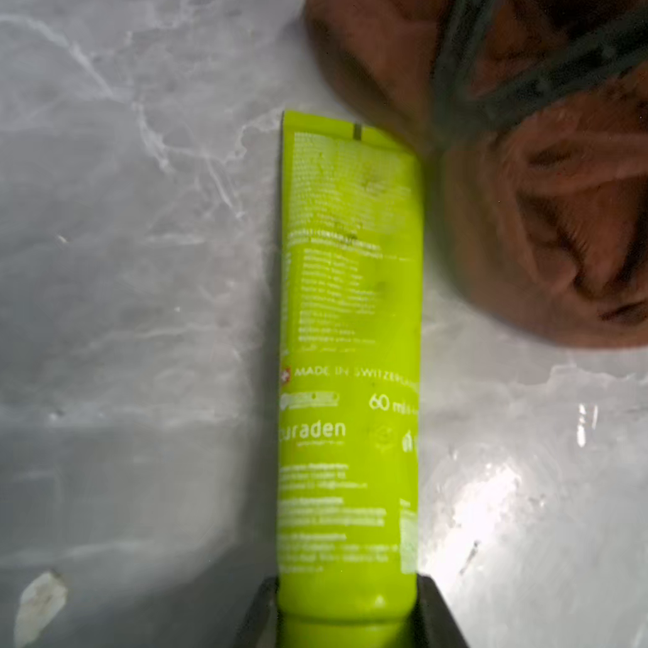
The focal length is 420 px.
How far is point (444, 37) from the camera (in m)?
0.11
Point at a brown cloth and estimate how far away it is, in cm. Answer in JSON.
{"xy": [616, 242], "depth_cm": 12.8}
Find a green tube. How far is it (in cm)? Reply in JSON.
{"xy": [352, 177], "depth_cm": 11.7}
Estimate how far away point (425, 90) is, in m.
0.12
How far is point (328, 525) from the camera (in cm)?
8.6
